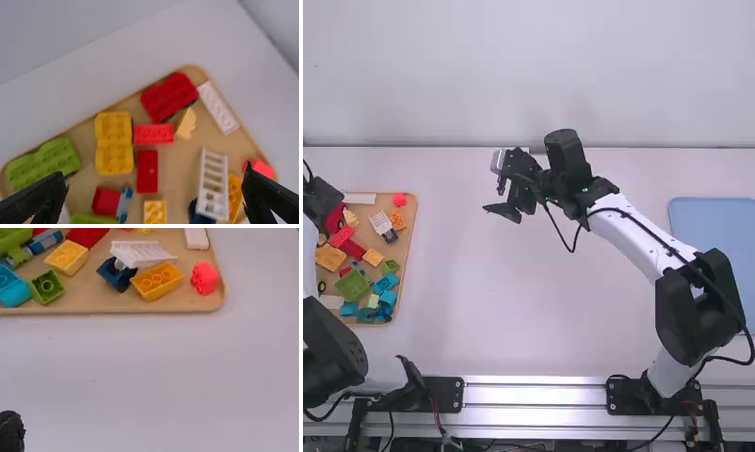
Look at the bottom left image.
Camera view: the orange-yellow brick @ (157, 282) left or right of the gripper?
Left
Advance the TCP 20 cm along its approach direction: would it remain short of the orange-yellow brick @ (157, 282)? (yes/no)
Yes
